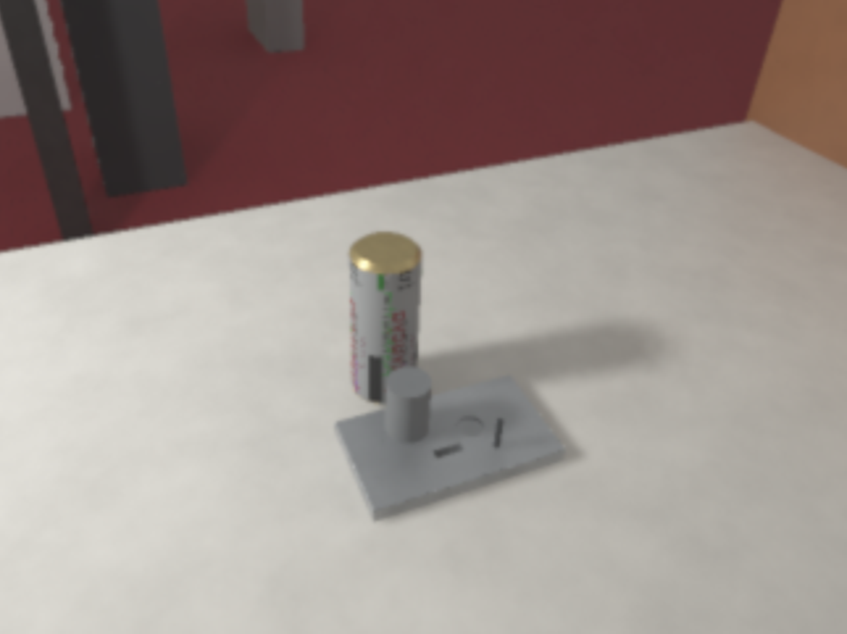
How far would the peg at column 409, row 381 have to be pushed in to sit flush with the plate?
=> 4.6 centimetres
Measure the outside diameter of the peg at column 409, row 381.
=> 3.2 centimetres
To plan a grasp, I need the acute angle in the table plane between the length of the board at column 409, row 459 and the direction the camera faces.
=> 65°
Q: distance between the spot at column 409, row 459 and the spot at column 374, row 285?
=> 12.7 centimetres
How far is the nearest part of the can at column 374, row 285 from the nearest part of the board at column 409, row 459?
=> 0.9 centimetres
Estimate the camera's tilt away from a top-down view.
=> 52°
